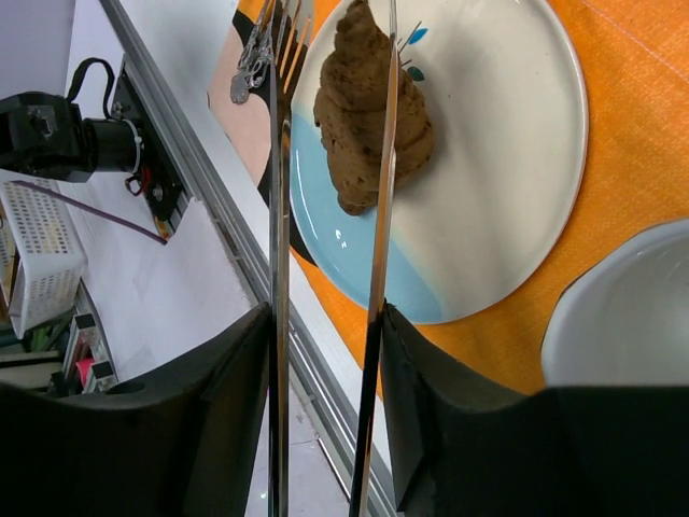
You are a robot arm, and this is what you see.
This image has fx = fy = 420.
Operator: Say the depth of the spot at (x=466, y=385).
Robot: 7.8 centimetres
Operator: Depth of the spot at (x=253, y=135) from the viewer?
Robot: 37.1 centimetres
Operator: Hey, which is nearer the camera, the spot at (x=284, y=388) or the spot at (x=502, y=239)?
Robot: the spot at (x=284, y=388)
Operator: Measure how far the spot at (x=466, y=385) and the spot at (x=96, y=337) are from each other.
Robot: 92.6 centimetres
Operator: Looking at this photo, is the spot at (x=113, y=211) or the spot at (x=39, y=123) farther from where the picture was taken?
Robot: the spot at (x=113, y=211)
Operator: Checking: how far is the spot at (x=96, y=337) from my camera right now?
Robot: 83.5 centimetres
Operator: Estimate how far the spot at (x=113, y=211) lies from the spot at (x=284, y=388) in the physical scene.
Robot: 64.8 centimetres
